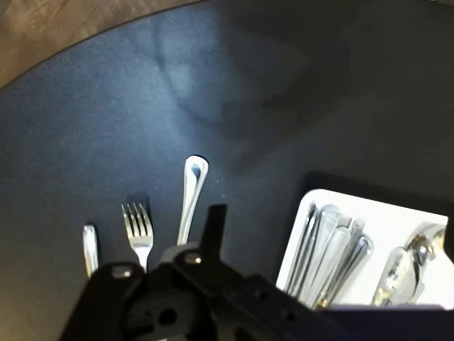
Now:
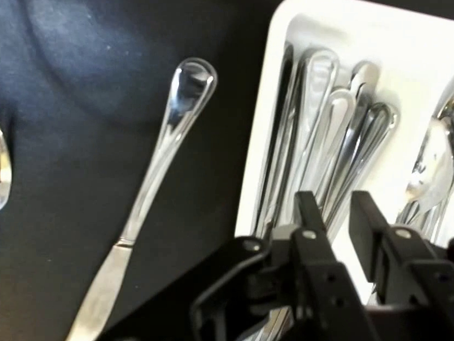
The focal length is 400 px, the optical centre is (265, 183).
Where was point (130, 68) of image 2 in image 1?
[233, 202]
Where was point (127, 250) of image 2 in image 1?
hidden
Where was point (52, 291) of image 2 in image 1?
hidden
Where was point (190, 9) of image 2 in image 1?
[267, 178]
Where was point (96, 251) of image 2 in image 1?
hidden
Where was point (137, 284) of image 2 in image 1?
hidden
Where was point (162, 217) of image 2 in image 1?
hidden
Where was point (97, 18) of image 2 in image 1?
[222, 178]
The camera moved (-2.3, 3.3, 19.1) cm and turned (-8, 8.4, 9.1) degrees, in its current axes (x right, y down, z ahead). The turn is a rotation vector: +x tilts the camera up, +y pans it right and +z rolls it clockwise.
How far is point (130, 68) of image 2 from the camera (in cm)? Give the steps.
Match in image 1: (233, 202)
Lens distortion: small
Corrected for the turn = (233, 202) rotated by (8, -8.4, -9.1) degrees = (172, 156)
Disparity in y = 156 - 68 = 88 px
Pixels from centre = 156 - 183 = -27 px
Depth = (focal length · move down - pixels from centre · move ahead) / disparity = (400 · 3.3 - (-27) · 19.1) / 88 = (1320 - (-515.7)) / 88 = 1835.7 / 88 = 20.9 cm
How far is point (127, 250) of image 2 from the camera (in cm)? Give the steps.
Match in image 1: hidden, so can't triangulate
Estimated depth ≈ 25.0 cm
